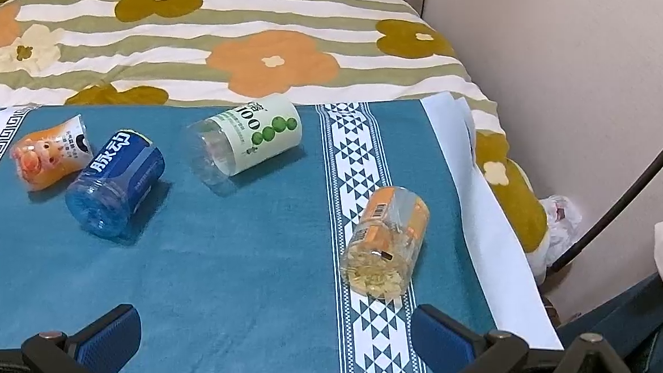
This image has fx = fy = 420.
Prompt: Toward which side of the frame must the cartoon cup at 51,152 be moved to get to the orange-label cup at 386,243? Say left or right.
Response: right

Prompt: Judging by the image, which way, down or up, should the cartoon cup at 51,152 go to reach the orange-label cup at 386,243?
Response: down

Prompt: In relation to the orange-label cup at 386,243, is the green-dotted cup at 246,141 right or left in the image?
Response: left

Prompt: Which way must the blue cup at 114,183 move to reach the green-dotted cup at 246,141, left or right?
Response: right

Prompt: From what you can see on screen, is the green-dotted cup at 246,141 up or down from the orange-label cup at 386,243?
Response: up

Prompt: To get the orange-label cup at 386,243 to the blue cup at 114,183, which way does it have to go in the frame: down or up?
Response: up

